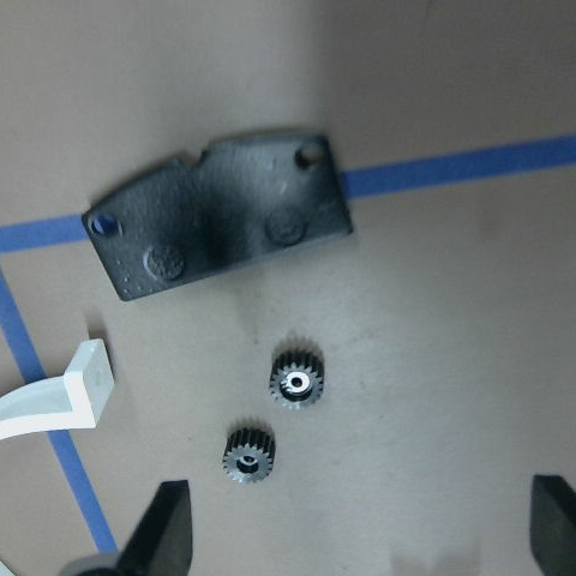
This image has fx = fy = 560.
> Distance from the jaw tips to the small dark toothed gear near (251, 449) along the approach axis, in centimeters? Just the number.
6.8
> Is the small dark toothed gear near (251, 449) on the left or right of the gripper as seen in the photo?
left
